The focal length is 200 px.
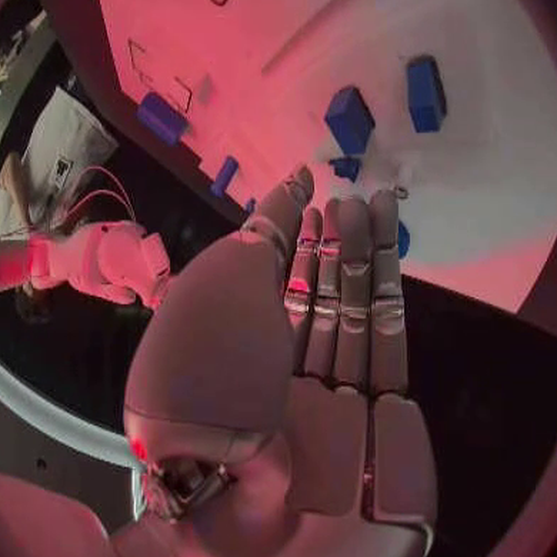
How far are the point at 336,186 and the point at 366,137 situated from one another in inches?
2.66

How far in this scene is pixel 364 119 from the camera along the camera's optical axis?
7.1cm

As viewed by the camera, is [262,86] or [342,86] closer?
[342,86]

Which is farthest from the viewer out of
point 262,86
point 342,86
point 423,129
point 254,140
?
point 254,140

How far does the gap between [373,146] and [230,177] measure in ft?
0.460

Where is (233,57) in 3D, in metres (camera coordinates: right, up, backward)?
(-0.024, 0.104, -0.082)

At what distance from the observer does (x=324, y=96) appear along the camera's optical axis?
0.078m

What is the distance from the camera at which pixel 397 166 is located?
89mm

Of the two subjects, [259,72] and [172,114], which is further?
[172,114]

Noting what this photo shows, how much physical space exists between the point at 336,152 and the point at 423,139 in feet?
0.178

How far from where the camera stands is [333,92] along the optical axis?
0.073 meters

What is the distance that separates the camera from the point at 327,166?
0.413 feet

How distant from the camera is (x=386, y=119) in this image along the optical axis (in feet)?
0.225

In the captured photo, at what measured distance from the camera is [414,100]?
4.4 centimetres

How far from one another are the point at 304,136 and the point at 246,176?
0.112 meters

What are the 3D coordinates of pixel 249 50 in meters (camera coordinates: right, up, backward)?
(-0.014, 0.097, -0.073)

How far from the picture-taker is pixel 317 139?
108 millimetres

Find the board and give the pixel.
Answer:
(347, 4)
